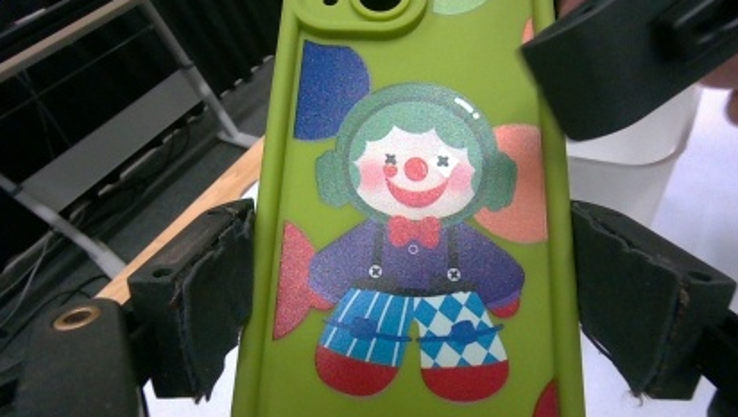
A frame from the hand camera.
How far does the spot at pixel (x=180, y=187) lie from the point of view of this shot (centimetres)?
It's roughly 177.2 centimetres from the lens.

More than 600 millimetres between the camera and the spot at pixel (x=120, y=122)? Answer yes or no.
yes

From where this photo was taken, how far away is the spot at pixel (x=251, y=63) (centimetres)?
Maybe 237.5 centimetres.

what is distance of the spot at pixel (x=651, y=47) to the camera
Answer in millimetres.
It's roughly 67 millimetres from the lens.

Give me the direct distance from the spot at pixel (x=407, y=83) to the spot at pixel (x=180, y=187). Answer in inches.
approx 74.4 inches

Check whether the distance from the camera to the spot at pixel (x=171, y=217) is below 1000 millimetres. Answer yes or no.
no

